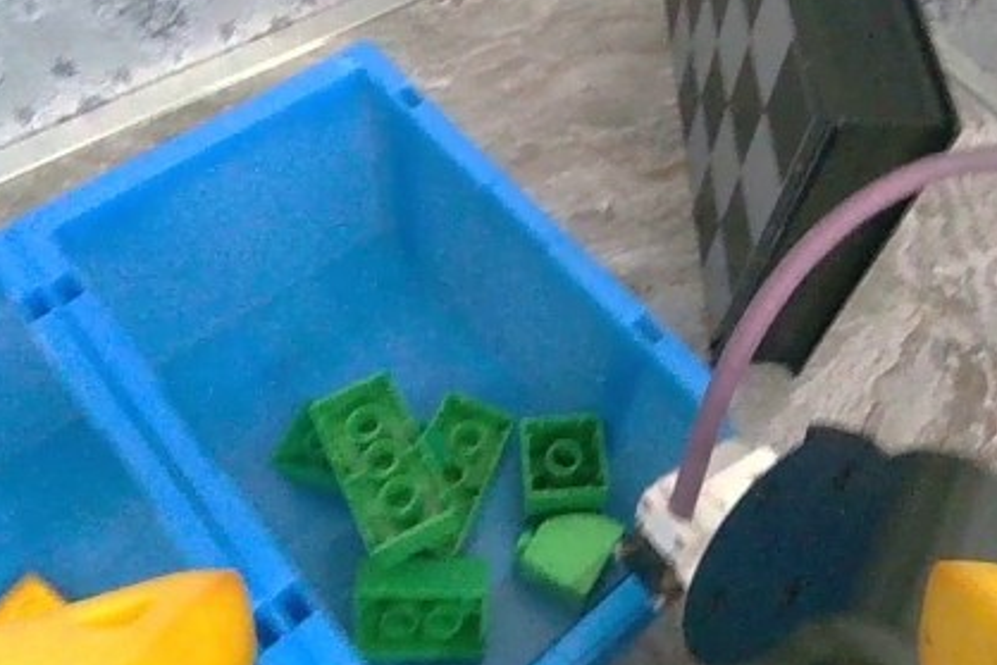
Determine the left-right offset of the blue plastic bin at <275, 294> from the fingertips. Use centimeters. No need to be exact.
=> Left: 14 centimeters.
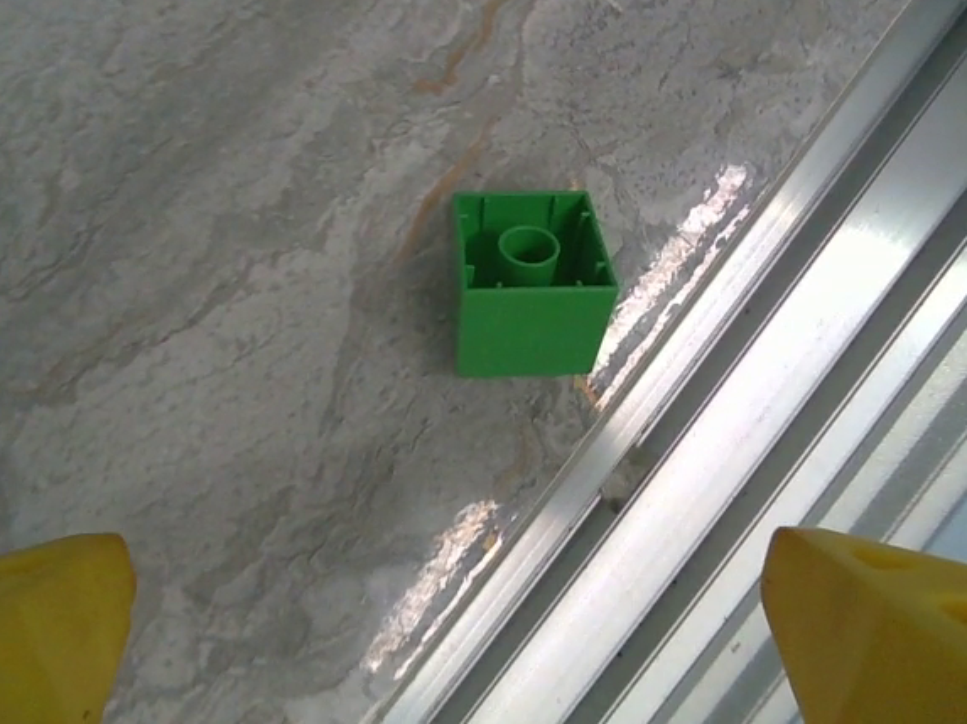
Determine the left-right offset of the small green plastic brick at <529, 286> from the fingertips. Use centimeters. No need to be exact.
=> Right: 2 centimeters.
